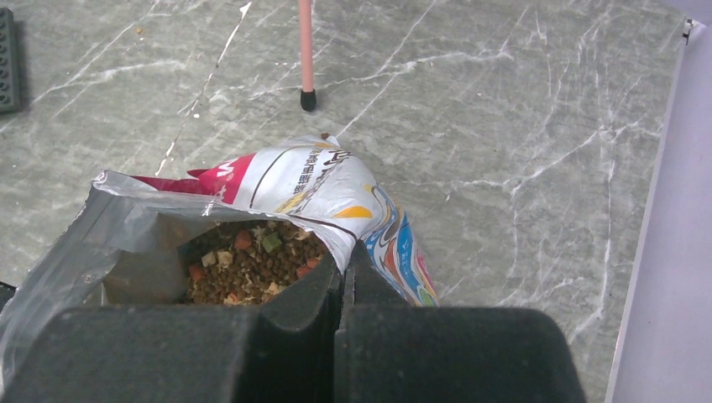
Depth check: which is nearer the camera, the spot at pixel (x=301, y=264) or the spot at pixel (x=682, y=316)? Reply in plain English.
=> Looks like the spot at pixel (x=301, y=264).
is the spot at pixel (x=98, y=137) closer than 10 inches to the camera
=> no
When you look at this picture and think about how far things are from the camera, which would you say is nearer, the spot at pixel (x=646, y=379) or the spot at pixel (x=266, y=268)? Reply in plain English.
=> The closer one is the spot at pixel (x=266, y=268).
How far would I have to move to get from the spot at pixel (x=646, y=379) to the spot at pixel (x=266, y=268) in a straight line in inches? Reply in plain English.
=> It comes to 18.5 inches.
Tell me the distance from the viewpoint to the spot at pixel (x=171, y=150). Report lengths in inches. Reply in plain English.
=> It's roughly 17.2 inches from the lens.
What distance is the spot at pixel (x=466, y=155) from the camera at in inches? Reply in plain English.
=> 18.7 inches from the camera.
